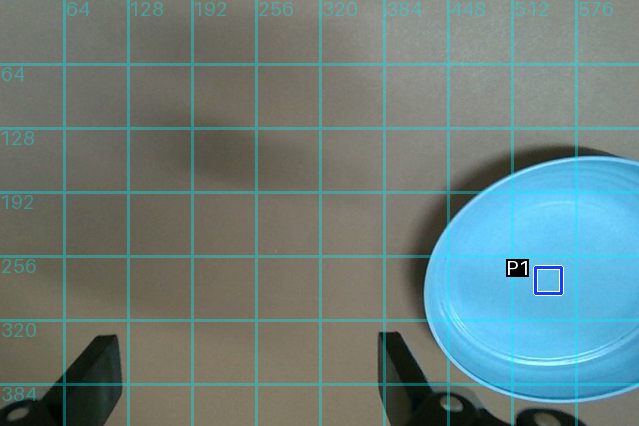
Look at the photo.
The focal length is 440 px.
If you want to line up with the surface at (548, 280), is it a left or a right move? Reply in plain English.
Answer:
With the gripper as reference, the surface at (548, 280) sits to the right.
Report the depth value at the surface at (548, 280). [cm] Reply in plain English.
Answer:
The photo places the surface at (548, 280) at a depth of 32.6 cm.
